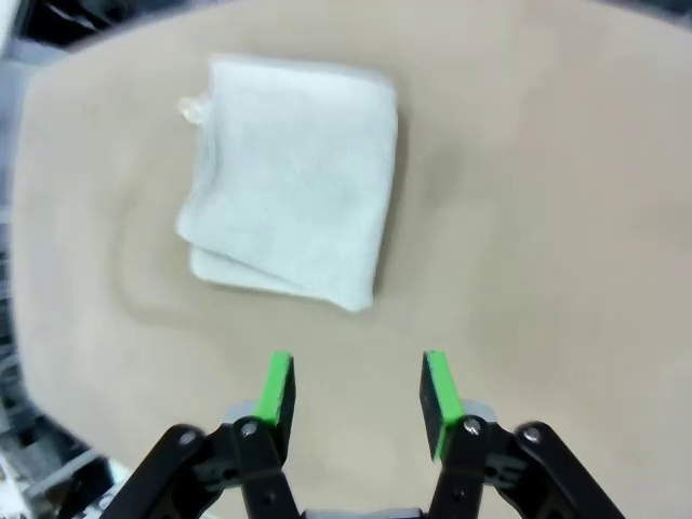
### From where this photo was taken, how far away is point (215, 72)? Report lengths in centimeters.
approx. 28.1 cm

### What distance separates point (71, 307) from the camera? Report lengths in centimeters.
approx. 44.6 cm

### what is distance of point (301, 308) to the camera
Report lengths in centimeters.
approx. 32.9 cm

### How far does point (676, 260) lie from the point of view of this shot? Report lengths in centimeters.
approx. 22.5 cm

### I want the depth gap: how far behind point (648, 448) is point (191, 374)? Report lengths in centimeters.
approx. 13.9 cm

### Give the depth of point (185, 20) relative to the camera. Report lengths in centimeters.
approx. 32.9 cm

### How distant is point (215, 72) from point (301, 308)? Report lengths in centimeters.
approx. 21.2 cm

